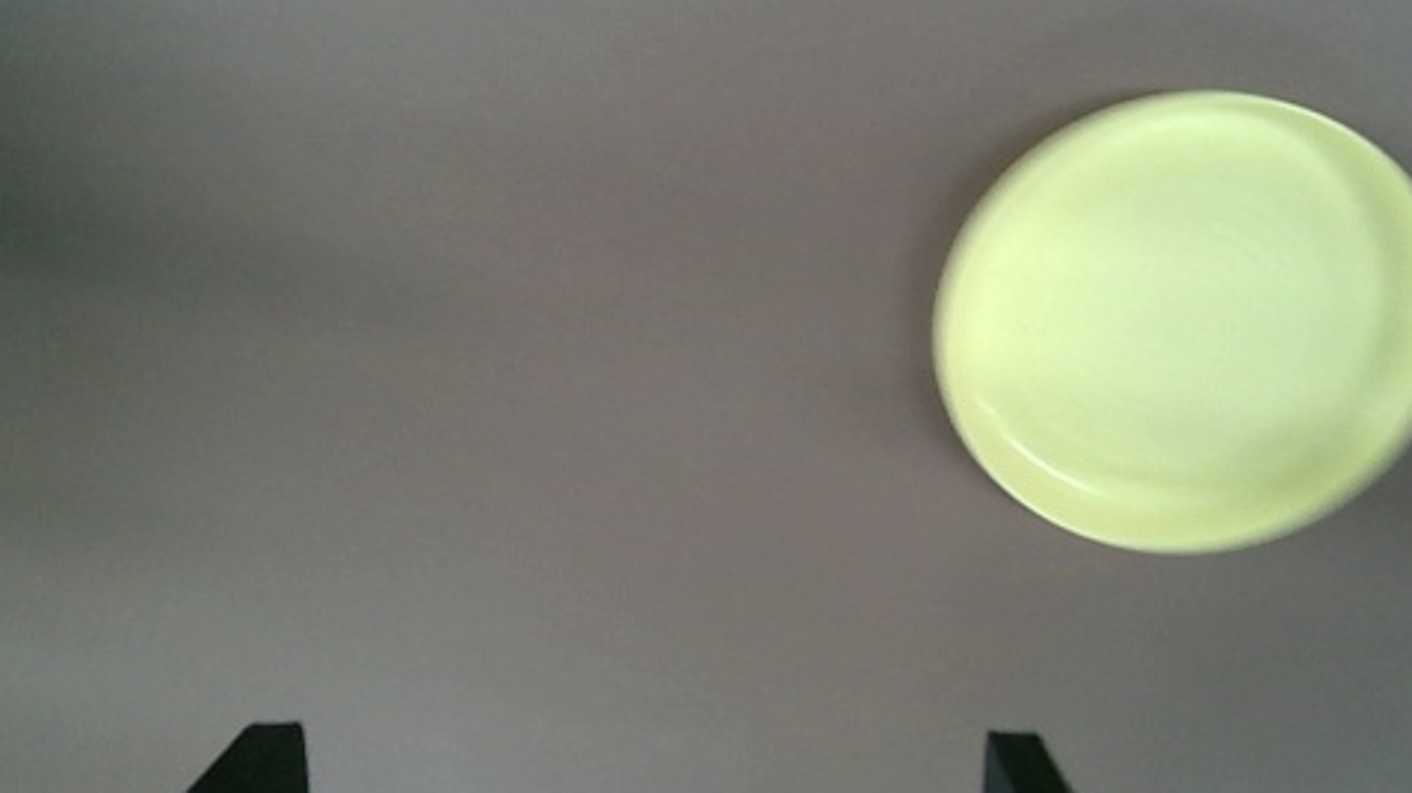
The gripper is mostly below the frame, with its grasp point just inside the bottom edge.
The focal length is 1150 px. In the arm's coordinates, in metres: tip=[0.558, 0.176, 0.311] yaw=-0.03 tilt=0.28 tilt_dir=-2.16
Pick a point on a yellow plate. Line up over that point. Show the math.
Yellow plate: at (1197, 315)
Going straight down, the gripper lands at: (819, 221)
Error right in the picture ~ 0.148 m
Error up in the picture ~ -0.032 m
Picture right, in the arm's axes = (cos(yaw), sin(yaw)) = (cos(-0.03), sin(-0.03)) = (1.000, -0.030)
Picture up, in the arm's axes = (-sin(yaw), cos(yaw)) = (0.030, 1.000)
Move = error right * picture right + error up * picture up = 0.148 * (1.000, -0.030) + (-0.032) * (0.030, 1.000) = (0.147, -0.036) m
Goal = tip + move = (0.558, 0.176) + (0.147, -0.036) = (0.705, 0.140) m
Length of the move = sqrt(0.147**2 + (-0.036)**2) = 0.151 m
Lined up before the move (within 0.02 m)? 0.151 >= 0.02, so no
